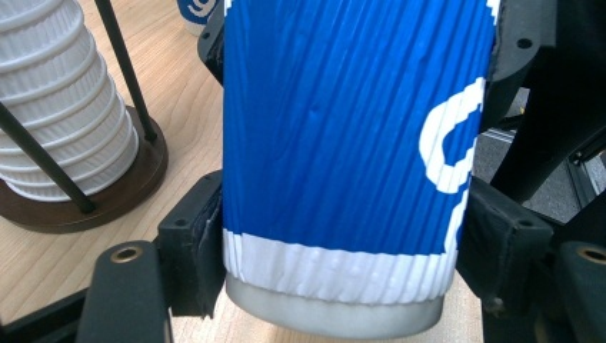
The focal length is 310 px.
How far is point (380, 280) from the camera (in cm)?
6.0
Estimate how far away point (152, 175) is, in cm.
20.9
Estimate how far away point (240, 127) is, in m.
0.061
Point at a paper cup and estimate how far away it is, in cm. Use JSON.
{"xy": [355, 86], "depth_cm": 5.4}
